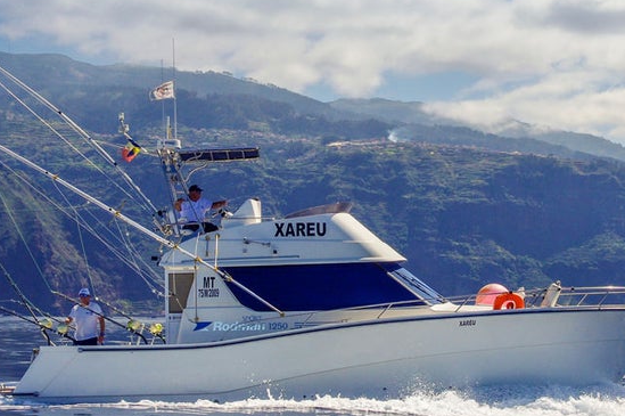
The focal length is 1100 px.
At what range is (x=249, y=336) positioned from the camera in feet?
73.8

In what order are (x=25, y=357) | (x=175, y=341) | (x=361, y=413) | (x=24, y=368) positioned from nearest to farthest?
1. (x=361, y=413)
2. (x=175, y=341)
3. (x=24, y=368)
4. (x=25, y=357)

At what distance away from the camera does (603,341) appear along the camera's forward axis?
21846 millimetres

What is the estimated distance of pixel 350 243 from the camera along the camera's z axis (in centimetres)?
2402

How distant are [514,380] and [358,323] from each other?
3283 millimetres

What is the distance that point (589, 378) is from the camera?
21.9 metres

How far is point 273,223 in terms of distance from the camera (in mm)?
24589

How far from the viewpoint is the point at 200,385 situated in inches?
908

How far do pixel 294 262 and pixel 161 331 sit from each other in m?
4.11

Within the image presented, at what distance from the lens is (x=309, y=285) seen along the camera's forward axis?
24.1m

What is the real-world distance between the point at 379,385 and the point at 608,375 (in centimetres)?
466

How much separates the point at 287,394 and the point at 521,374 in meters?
4.75

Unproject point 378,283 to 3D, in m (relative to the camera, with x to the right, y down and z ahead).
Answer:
(1.44, 1.63, 23.84)

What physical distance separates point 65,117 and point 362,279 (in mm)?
7487

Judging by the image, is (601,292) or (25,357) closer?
(601,292)

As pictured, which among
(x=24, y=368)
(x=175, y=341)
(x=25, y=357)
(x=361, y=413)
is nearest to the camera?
(x=361, y=413)

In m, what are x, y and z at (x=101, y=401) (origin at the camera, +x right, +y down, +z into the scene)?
(-4.57, 4.21, 24.05)

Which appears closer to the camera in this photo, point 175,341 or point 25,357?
point 175,341

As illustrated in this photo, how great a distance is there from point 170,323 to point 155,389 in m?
2.31

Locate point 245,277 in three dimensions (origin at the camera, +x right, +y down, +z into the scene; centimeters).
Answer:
(-150, 155, 2456)

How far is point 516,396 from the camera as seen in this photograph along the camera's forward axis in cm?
2166

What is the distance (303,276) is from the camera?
2417 centimetres

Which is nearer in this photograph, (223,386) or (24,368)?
(223,386)
